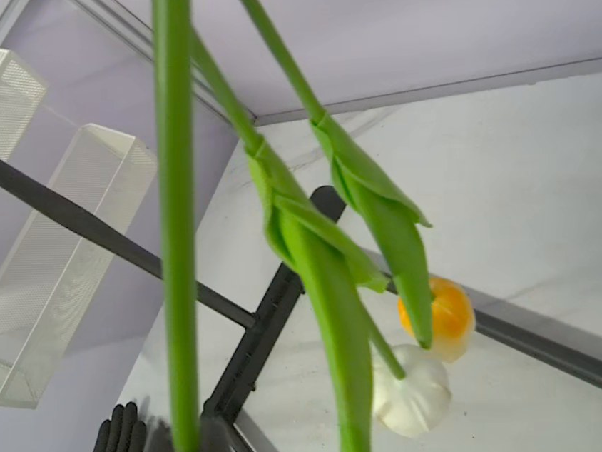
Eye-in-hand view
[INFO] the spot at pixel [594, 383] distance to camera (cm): 33
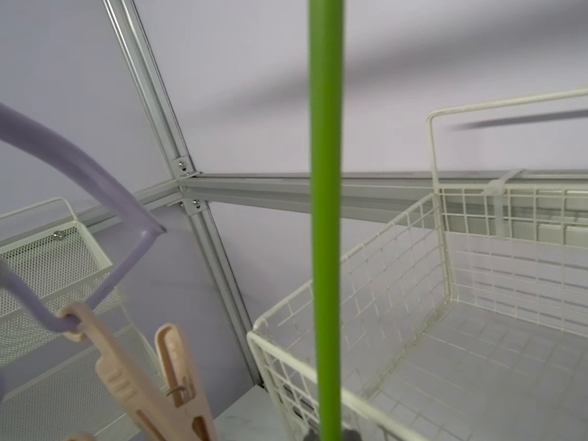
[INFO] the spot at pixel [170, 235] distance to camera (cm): 63
